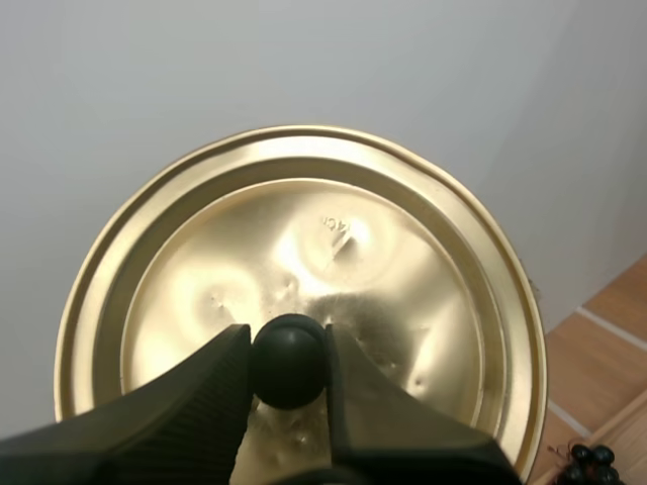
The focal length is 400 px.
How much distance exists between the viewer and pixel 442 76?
373 mm

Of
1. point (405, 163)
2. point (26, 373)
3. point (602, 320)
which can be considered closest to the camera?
point (405, 163)

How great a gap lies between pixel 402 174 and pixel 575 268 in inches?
23.17

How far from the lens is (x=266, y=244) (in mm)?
153

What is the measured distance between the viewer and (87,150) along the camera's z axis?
0.845 ft

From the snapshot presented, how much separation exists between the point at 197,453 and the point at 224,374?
0.020 metres

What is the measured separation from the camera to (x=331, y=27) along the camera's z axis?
30.3 cm

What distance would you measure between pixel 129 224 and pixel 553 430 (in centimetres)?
61.1

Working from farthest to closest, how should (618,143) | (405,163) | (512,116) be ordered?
(618,143), (512,116), (405,163)

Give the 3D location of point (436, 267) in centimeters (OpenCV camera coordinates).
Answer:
(4.0, 1.0, 15.0)

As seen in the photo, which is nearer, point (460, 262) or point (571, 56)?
point (460, 262)

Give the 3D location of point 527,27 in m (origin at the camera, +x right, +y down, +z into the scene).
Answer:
(0.200, -0.218, 0.396)

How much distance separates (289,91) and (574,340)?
59.6 cm

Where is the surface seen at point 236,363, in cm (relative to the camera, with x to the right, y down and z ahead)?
(-2.6, 3.4, 10.9)

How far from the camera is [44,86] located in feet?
0.765

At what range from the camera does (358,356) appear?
3.87 inches

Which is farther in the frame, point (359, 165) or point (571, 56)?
point (571, 56)

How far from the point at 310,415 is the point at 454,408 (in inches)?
2.06

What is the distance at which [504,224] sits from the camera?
0.496m

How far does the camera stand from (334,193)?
15.4cm

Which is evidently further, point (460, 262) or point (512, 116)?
point (512, 116)

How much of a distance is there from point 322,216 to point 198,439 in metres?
0.091

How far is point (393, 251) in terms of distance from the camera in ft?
0.496
